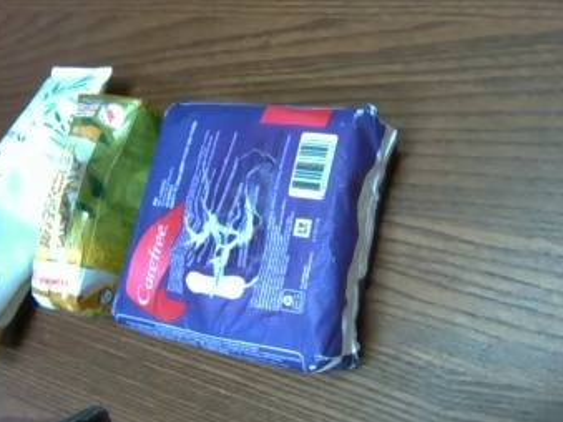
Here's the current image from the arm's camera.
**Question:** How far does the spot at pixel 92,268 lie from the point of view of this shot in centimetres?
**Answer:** 31.8 cm

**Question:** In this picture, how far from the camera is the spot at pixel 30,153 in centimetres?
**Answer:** 38.2 cm

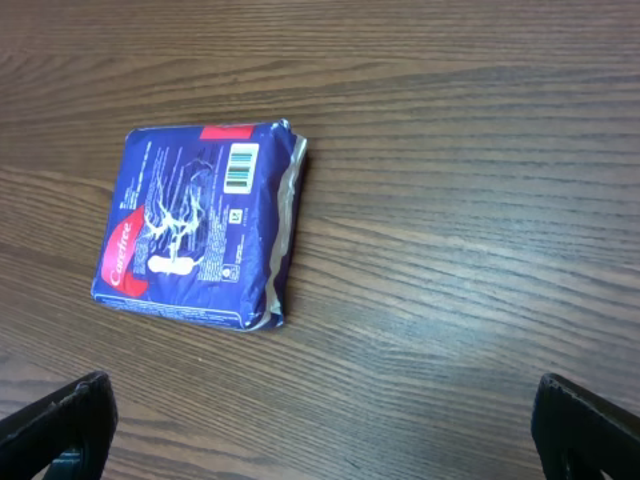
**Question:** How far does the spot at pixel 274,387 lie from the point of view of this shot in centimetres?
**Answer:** 28.9 cm

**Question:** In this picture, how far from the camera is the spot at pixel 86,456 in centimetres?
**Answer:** 8.4 cm

